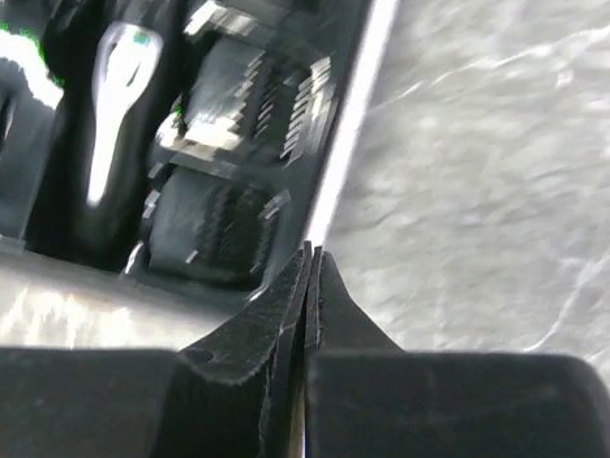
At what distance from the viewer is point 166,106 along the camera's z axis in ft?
0.747

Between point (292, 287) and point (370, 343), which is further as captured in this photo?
point (292, 287)

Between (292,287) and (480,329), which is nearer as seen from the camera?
(292,287)

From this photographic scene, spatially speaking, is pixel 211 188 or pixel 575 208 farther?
pixel 575 208

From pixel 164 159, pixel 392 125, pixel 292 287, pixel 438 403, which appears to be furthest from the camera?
pixel 392 125

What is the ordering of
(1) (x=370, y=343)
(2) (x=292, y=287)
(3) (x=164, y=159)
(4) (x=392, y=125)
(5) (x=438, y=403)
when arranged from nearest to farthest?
(5) (x=438, y=403) < (1) (x=370, y=343) < (2) (x=292, y=287) < (3) (x=164, y=159) < (4) (x=392, y=125)

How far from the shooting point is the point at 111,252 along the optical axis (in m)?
0.241

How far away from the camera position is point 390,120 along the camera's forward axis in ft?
0.914

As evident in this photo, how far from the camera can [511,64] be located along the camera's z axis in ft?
0.905

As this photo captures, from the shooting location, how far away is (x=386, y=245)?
29.0cm

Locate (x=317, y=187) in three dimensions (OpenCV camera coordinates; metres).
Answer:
(0.006, -0.018, 0.225)

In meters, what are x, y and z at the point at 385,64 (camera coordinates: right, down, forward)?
(0.044, -0.089, 0.273)

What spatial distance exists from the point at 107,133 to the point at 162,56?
41 mm

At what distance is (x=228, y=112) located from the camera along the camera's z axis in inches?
8.94

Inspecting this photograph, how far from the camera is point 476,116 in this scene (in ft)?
0.919

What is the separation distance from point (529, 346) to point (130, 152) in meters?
0.248

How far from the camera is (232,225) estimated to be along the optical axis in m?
0.236

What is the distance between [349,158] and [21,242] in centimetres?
16.3

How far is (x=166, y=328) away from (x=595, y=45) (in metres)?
0.290

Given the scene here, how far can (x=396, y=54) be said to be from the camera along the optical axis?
272mm

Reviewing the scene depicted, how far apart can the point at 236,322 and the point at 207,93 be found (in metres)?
0.157

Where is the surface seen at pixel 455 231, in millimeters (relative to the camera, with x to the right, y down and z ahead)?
(86, 1, 291)

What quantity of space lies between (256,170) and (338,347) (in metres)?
0.158
